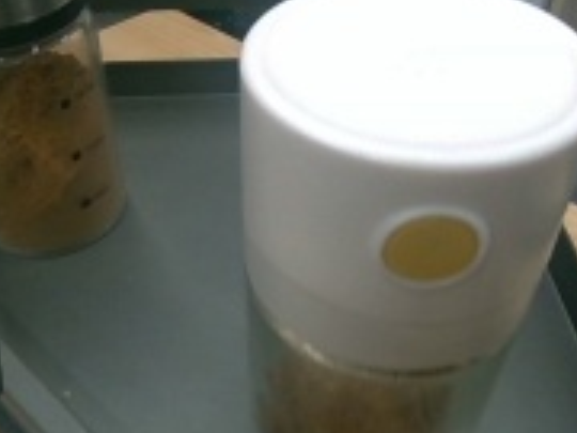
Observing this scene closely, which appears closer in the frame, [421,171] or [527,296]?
[421,171]

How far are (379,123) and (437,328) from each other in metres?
0.040

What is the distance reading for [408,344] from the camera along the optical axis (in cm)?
12.3

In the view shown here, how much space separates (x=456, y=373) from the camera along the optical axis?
0.434ft

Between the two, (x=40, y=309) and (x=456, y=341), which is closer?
(x=456, y=341)

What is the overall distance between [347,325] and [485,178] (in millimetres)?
38

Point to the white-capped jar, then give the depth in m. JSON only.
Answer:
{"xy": [399, 248], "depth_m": 0.107}

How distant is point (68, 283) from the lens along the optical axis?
248 mm

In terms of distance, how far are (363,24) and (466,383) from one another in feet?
0.234

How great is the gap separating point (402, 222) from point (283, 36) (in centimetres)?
3.8

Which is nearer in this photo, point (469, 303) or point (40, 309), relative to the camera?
point (469, 303)

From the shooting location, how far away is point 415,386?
0.132 metres

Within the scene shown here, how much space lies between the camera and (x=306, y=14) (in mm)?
122

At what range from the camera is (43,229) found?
24.8cm

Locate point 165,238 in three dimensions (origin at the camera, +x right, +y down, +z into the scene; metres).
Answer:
(-0.047, 0.009, 0.265)

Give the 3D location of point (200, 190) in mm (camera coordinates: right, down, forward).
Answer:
(-36, -10, 286)

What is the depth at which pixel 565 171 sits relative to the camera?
10.7 cm

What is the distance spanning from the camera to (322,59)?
11.2 cm
